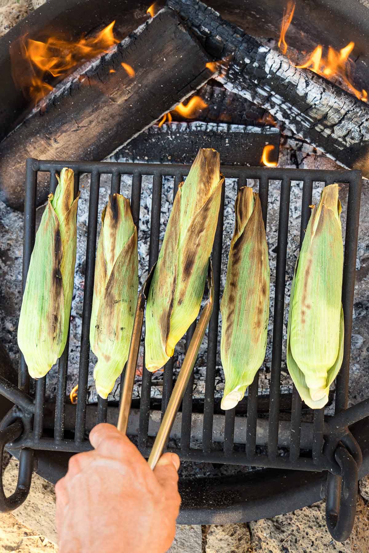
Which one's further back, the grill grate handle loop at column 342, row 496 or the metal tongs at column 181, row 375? The grill grate handle loop.
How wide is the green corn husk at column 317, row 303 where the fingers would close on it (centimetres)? 5.5 cm.
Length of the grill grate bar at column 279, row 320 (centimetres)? 32.6 cm.
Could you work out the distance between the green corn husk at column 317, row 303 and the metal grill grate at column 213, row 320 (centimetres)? 12.5 cm.
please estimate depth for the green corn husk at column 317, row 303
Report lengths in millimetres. 593 mm.
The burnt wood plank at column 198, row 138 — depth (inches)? 31.1 in.
